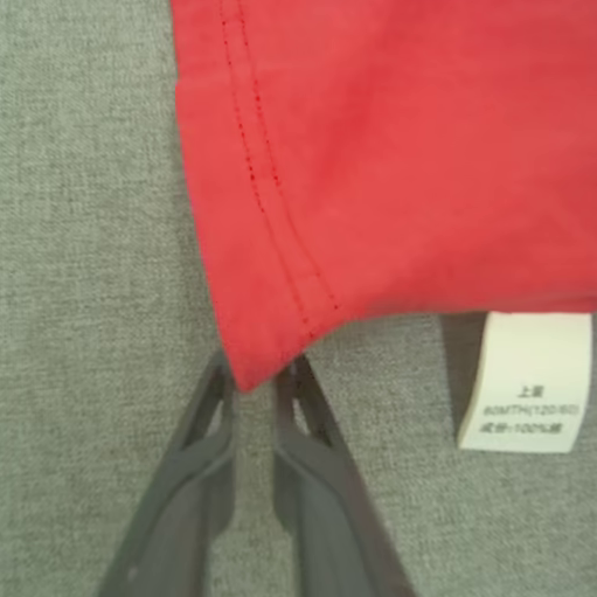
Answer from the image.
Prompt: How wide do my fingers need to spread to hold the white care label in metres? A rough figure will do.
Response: 0.02

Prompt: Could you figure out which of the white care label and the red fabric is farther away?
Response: red fabric

